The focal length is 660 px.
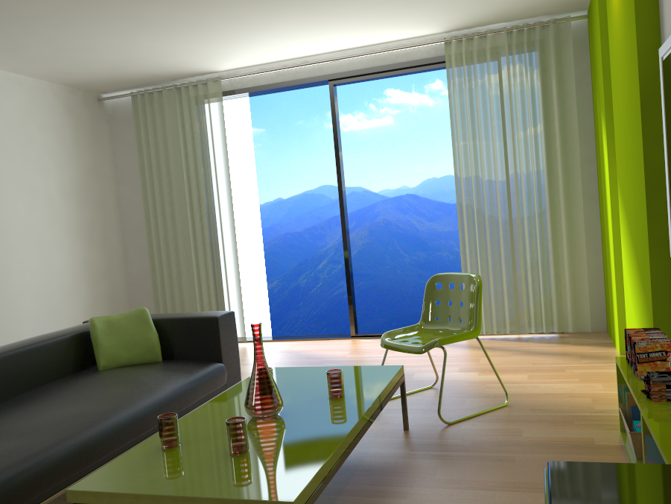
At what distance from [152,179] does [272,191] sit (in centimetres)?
567

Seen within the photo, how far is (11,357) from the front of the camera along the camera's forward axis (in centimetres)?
343

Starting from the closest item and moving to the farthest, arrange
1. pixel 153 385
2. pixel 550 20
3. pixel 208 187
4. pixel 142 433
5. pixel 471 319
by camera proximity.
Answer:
pixel 142 433, pixel 153 385, pixel 471 319, pixel 550 20, pixel 208 187

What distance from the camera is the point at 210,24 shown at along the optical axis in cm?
482

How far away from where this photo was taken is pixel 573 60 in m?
5.38

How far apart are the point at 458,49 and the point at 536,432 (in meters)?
3.53

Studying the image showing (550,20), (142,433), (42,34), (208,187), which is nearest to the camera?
(142,433)

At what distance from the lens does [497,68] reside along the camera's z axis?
18.3 feet

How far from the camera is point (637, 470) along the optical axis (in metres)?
1.38

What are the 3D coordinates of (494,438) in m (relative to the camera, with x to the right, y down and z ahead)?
(0.79, 0.92, 3.29)

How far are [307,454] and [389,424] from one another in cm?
142

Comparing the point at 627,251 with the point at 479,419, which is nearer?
the point at 479,419

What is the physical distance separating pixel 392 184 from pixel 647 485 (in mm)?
11100

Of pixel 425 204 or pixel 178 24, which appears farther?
pixel 425 204

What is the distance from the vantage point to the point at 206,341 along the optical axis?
409cm

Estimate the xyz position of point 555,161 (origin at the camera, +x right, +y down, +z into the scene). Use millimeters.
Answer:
(1823, -748, 5526)

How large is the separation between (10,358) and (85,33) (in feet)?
8.19

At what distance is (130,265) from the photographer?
691 cm

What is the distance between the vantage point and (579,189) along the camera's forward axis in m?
5.46

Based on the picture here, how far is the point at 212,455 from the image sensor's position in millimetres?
2367

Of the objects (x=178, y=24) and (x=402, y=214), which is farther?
(x=402, y=214)

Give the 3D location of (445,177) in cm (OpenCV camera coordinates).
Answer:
(199, -135, 1203)

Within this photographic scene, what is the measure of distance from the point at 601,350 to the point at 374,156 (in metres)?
7.87
